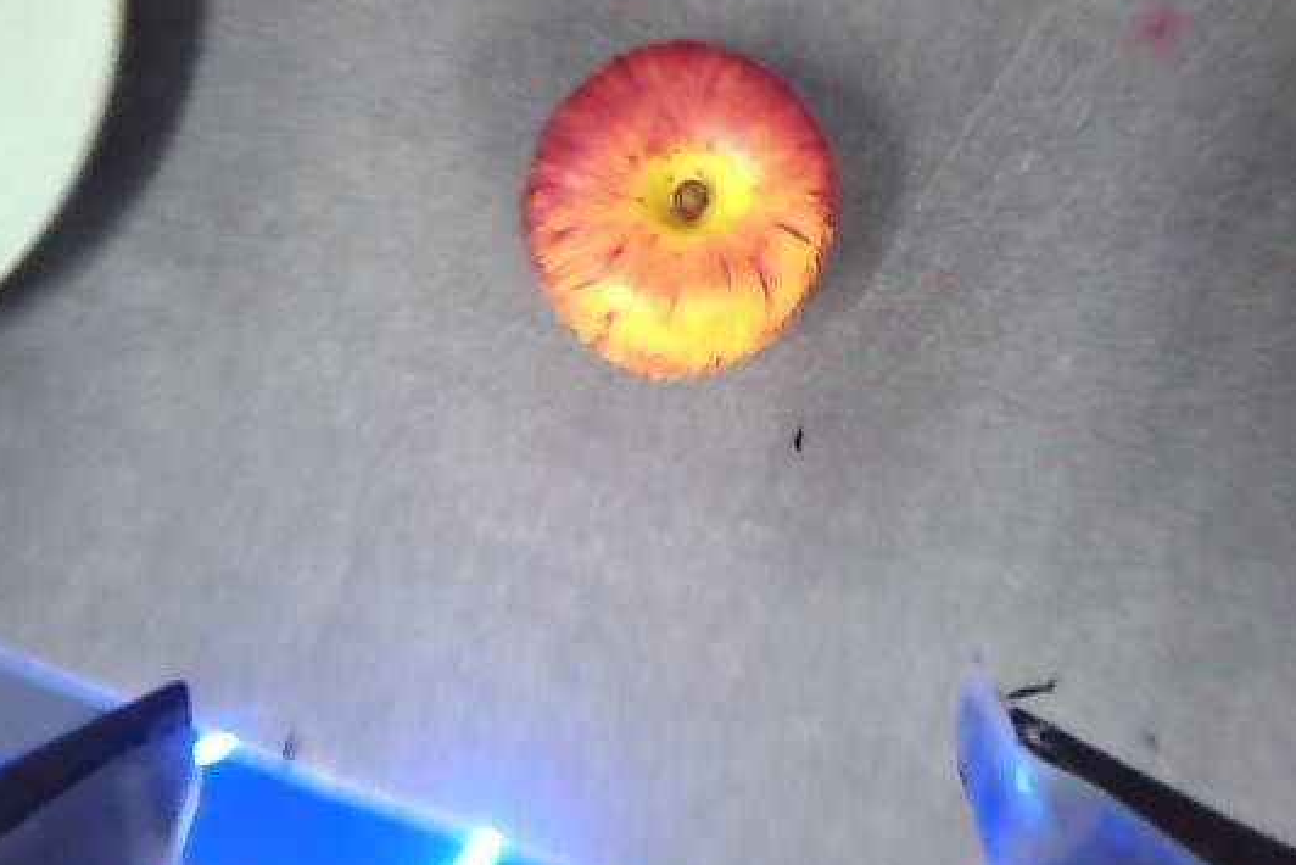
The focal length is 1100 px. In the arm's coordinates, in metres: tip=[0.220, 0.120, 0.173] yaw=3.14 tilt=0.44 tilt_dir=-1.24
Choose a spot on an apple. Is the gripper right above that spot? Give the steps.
Apple: at (680, 183)
Going straight down, the gripper lands at: (676, 627)
Offset right in the image ≈ 0.005 m
Offset up in the image ≈ 0.097 m
Image right, in the arm's axes = (cos(yaw), sin(yaw)) = (cos(3.14), sin(3.14)) = (-1.000, 0.002)
Image up, in the arm's axes = (-sin(yaw), cos(yaw)) = (-0.002, -1.000)
Move = offset right × image right + offset up × image up = 0.005 × (-1.000, 0.002) + 0.097 × (-0.002, -1.000) = (-0.005, -0.097) m
Target = tip + move = (0.220, 0.120) + (-0.005, -0.097) = (0.215, 0.023) m
Length of the move = √((-0.005)² + (-0.097)²) = 0.097 m
Lined up (within 0.02 m)? 0.097 ≥ 0.02, so no
